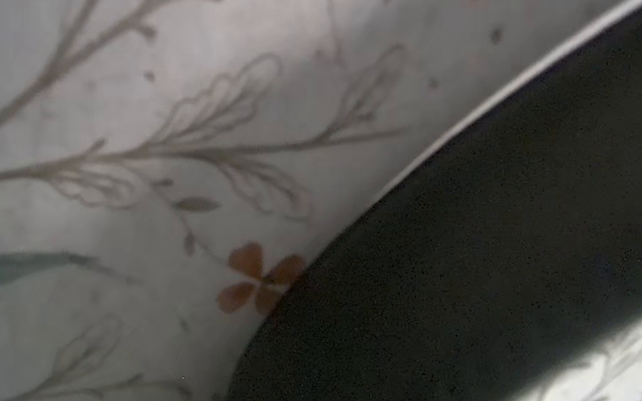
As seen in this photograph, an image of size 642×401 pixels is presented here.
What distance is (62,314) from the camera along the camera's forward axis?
0.214 ft

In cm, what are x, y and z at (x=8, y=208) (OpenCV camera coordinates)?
(-4.1, 0.1, 5.5)

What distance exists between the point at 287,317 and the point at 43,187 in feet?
0.14

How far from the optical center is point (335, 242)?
0.08 metres

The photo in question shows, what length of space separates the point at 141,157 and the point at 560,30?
61mm

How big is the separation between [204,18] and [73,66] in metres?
0.02

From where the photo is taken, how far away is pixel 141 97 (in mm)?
57

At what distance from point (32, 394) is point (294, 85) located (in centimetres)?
6.2

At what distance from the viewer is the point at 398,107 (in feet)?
0.24

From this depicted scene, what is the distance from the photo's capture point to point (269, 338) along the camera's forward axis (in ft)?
0.26

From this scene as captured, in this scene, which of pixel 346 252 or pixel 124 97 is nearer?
pixel 124 97

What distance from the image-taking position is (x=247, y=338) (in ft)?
0.27

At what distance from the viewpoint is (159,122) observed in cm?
5.9

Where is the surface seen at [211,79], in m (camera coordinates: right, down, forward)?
(-0.014, -0.014, 0.059)

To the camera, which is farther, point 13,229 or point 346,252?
point 346,252

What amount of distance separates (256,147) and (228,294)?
0.02 meters

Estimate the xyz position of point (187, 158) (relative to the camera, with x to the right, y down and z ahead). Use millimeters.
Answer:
(-18, -5, 63)

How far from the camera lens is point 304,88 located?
0.07 metres

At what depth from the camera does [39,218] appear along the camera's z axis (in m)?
0.06
